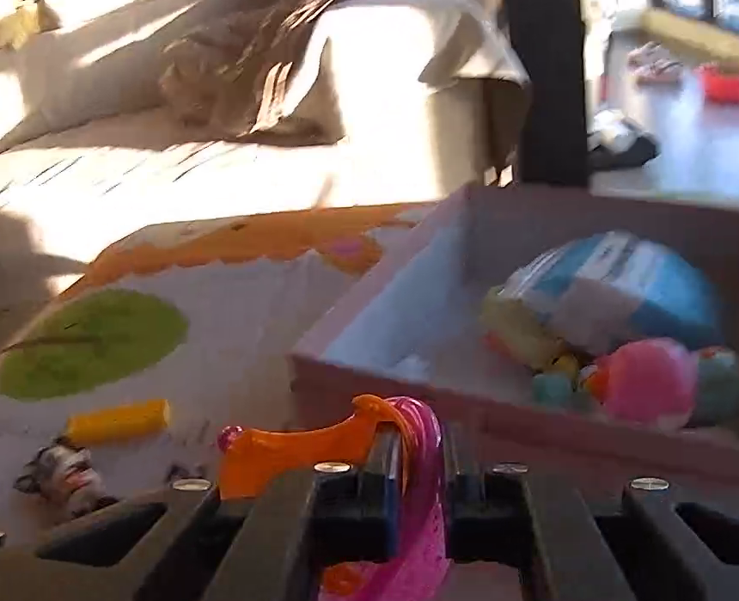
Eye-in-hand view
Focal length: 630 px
Depth of the point at (34, 54) from the viewer?
Answer:
1465 millimeters.
Using depth, how far is the point at (34, 54) from the point at (569, 221)?
Answer:
1613 millimeters.
What's the range from the camera to the point at (534, 253)?
Answer:
403 millimeters.
Measure how far the point at (411, 24) and the point at (224, 127) are from each other.
Answer:
377 millimeters.
Which is more close to camera, the point at (266, 74) or the point at (569, 221)?
Answer:
The point at (569, 221).
From the camera, how far is the point at (411, 24)?
Answer:
920 millimeters.
The point at (266, 74) from the point at (534, 253), distance?
Answer:
732 millimeters.
how far away is the point at (224, 127) from the camera in this shot
Answer:
1083 millimeters.
